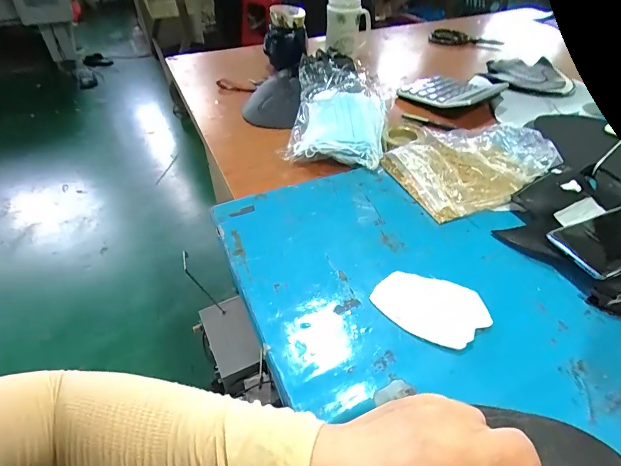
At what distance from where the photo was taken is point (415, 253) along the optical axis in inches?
17.17

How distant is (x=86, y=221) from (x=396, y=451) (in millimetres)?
1866

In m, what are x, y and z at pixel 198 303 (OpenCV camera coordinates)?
(-0.395, 0.250, 1.322)

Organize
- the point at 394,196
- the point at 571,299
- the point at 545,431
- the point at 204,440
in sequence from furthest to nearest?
the point at 394,196, the point at 571,299, the point at 545,431, the point at 204,440

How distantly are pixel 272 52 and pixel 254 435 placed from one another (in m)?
0.84

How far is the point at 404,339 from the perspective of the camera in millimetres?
349

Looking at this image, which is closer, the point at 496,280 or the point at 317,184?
the point at 496,280

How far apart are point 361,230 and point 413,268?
0.08 m

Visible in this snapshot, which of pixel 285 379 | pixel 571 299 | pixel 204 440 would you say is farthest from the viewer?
pixel 571 299

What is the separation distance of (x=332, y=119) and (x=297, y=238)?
0.24 m

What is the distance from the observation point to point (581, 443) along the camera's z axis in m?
0.26

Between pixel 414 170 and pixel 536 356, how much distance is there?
277 millimetres

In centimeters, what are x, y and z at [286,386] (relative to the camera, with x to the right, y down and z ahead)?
(-2.0, 13.1, 31.9)

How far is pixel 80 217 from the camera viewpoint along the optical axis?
1.77 meters

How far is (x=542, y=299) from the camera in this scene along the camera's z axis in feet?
1.27

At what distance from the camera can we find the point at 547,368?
0.33m

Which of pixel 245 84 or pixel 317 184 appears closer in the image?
pixel 317 184

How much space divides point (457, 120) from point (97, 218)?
1593mm

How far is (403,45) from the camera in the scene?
1112 mm

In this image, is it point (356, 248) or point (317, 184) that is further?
point (317, 184)

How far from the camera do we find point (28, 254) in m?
1.66

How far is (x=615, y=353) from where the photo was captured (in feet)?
1.12

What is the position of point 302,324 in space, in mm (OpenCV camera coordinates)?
(-8, 89, 366)
